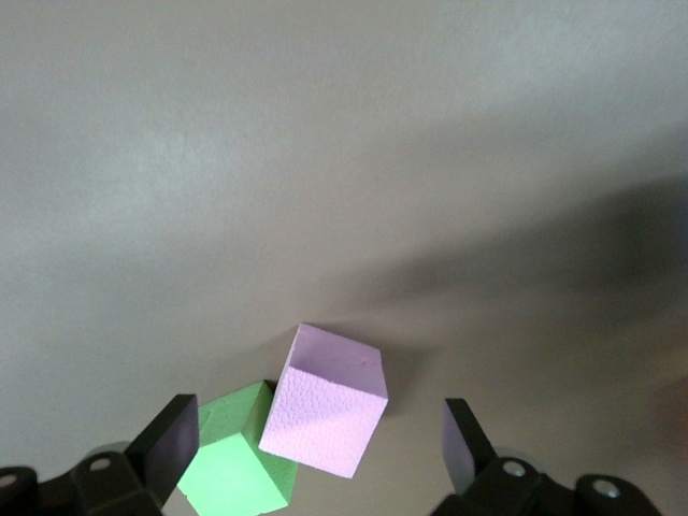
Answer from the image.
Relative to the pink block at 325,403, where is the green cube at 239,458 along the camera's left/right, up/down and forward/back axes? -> left by 5.3 cm; down by 4.0 cm; forward by 1.8 cm
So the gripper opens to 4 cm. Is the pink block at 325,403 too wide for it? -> yes
